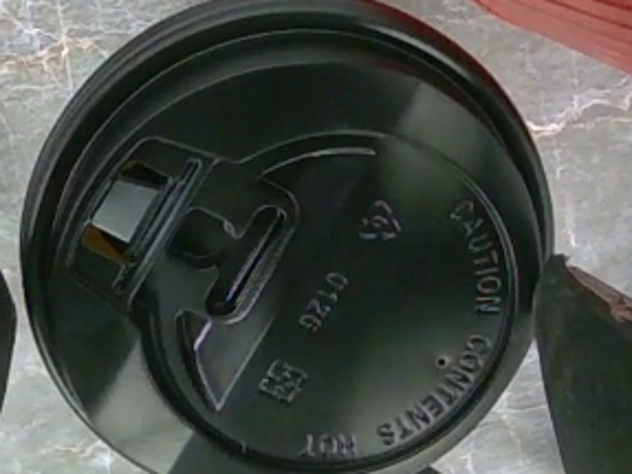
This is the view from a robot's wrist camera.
### In three-dimensional space, how far apart are the point at column 619, row 382 and the point at column 82, row 228? (Unit: centimetres) Just the number.
8.1

### Compare the point at column 595, row 439 with the point at column 7, row 58: which one is closer to the camera?
point at column 595, row 439

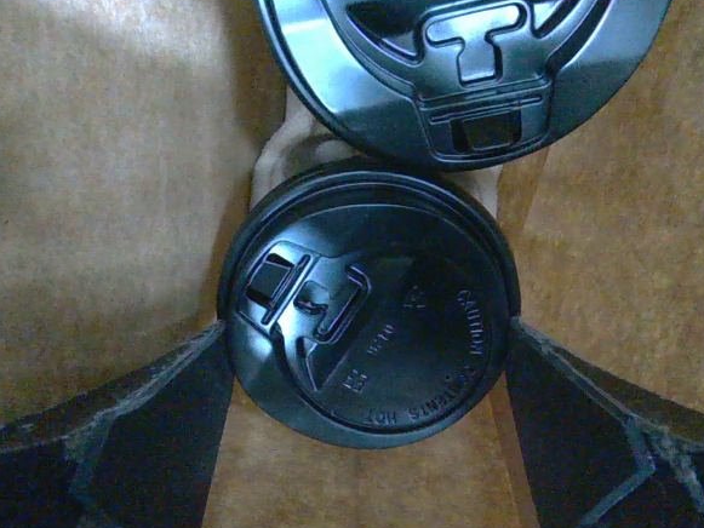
### In three-dimensional space, how far apart are the point at column 187, row 451 and the point at column 480, row 61? (Unit: centimetres) Just the number.
10.1

### Compare the point at column 653, row 442 with the point at column 383, row 91: which one is closer to the camera?
point at column 653, row 442

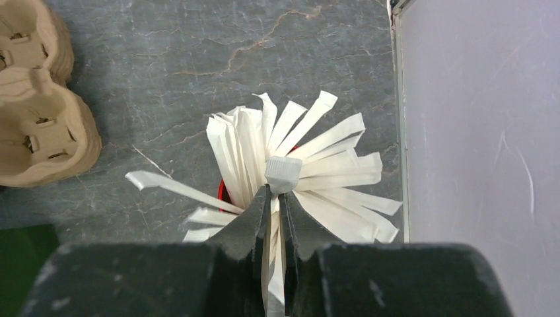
### In three-dimensional space, how far apart are the point at column 148, row 78 and the point at column 394, row 189? (Unit: centimetres) Just the number.
40.5

### Compare the point at column 342, row 217 with the point at column 308, row 50: which one is closer to the camera?
point at column 342, row 217

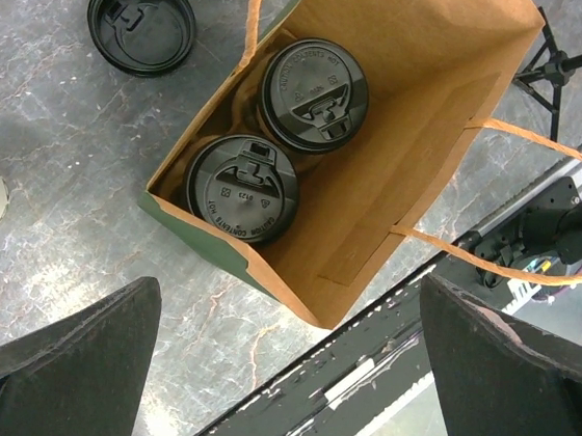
### In three-dimensional space, how far apart are the point at column 58, row 189 and the point at column 233, row 251? (Unit: centimetres) Just the number.
27.5

### Compare the point at column 381, row 273 with the point at column 58, row 189: which one is closer to the camera?
point at column 58, row 189

